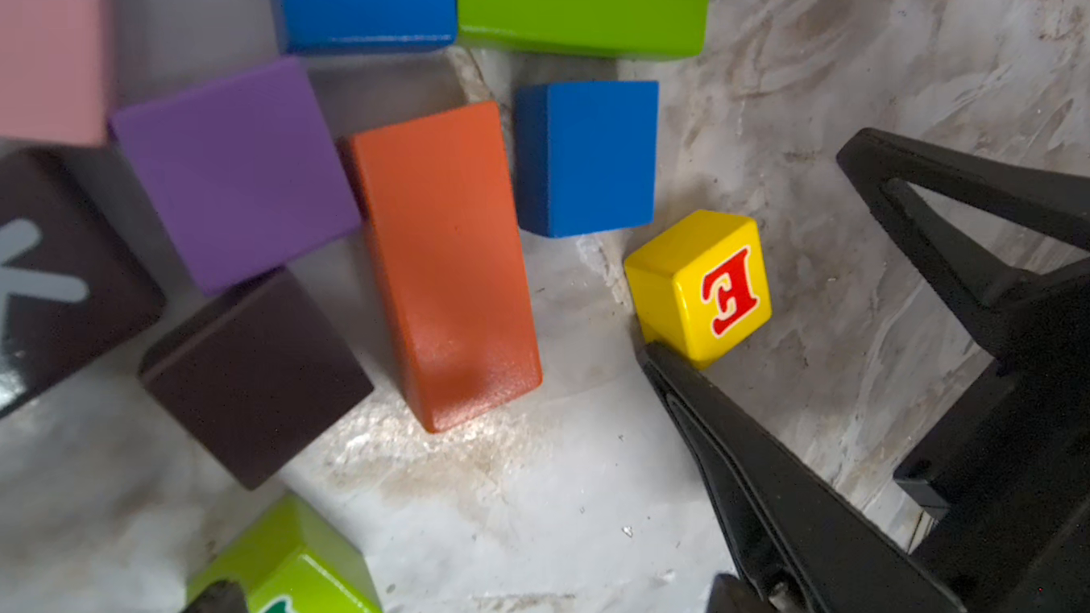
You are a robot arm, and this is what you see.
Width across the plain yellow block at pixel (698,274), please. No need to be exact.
About 34 mm
